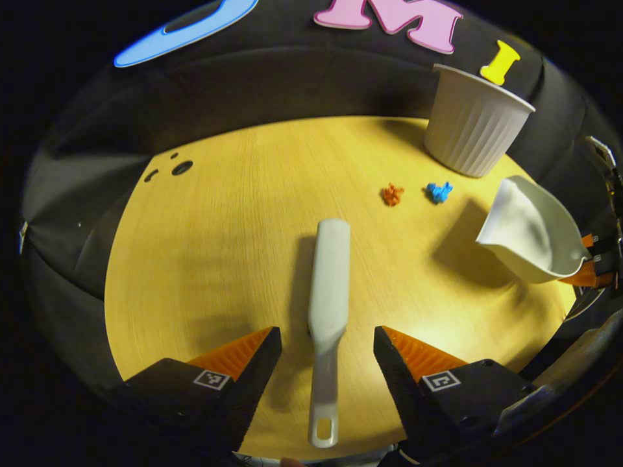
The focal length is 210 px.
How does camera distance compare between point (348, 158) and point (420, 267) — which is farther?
point (348, 158)

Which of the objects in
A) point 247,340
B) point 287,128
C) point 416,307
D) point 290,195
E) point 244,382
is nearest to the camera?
point 244,382

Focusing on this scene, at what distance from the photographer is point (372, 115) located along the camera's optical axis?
1.446 feet

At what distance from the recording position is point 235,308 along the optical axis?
0.208 m

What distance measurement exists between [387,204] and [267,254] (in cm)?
18.9

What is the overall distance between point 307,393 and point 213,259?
0.686ft

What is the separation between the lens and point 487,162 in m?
0.295

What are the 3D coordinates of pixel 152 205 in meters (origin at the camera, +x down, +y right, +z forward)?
(-0.058, -0.284, 0.288)

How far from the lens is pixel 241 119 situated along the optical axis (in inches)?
14.62

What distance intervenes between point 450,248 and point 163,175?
1.750 feet

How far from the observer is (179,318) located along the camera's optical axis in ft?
0.644

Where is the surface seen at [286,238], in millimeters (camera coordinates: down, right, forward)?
(7, -31, 256)

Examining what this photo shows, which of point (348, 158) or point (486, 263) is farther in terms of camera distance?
point (348, 158)

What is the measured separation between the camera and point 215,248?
0.805 ft

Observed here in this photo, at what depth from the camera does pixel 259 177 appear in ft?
1.014

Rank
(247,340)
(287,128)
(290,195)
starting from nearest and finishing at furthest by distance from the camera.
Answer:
1. (247,340)
2. (290,195)
3. (287,128)

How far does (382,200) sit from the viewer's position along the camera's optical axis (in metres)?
0.295

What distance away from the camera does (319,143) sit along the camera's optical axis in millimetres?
363

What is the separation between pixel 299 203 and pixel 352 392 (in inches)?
10.87

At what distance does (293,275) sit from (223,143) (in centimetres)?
35.0

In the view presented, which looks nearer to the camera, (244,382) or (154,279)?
(244,382)

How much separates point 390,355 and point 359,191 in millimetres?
258

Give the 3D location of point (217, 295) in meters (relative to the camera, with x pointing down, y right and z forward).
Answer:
(0.081, -0.111, 0.215)
